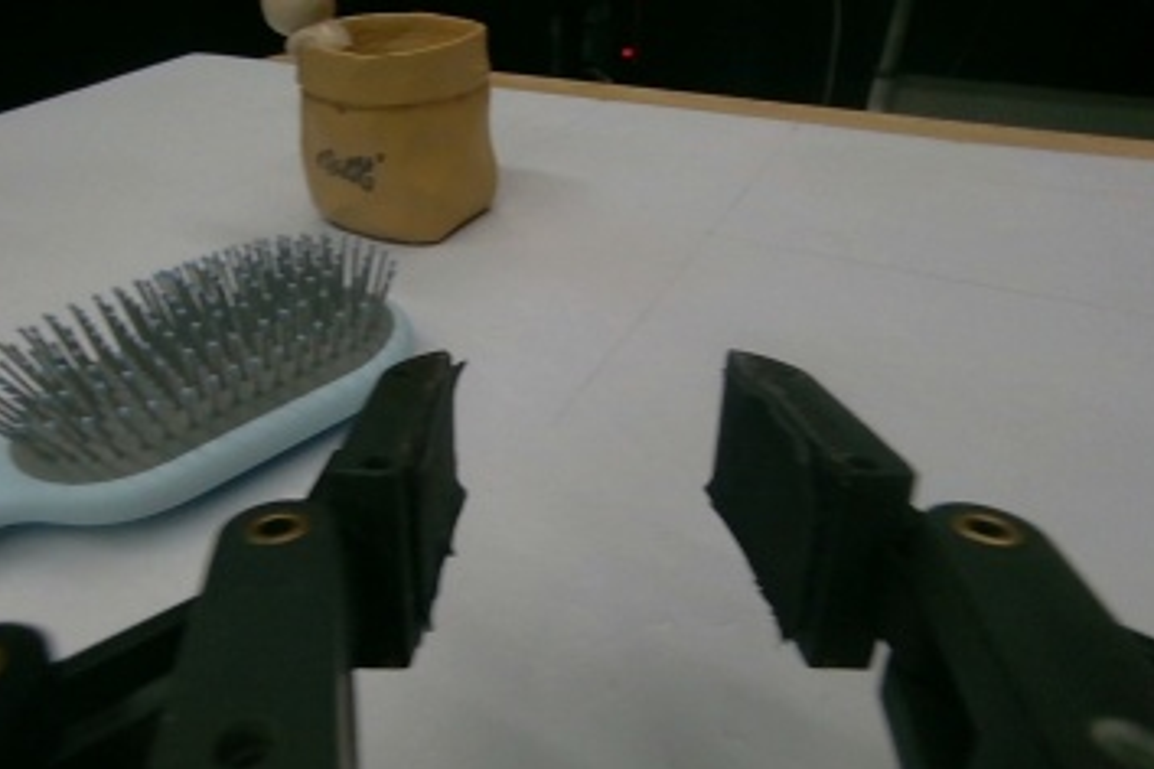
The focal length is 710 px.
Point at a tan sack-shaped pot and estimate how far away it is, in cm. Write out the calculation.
Pixel: (399, 161)
Opposite edges: (304, 131), (486, 123)
Size in the image = √((486 - 304)² + (131 - 123)²) = 182 px
Actual size ≈ 7.5 cm
Depth = focal length × actual size / size in the image = 710 × 7.5 / 182 = 29.3 cm
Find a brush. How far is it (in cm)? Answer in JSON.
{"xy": [148, 395], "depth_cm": 17.8}
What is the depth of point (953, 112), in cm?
145.6
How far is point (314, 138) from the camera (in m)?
0.29
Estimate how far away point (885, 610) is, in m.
0.07
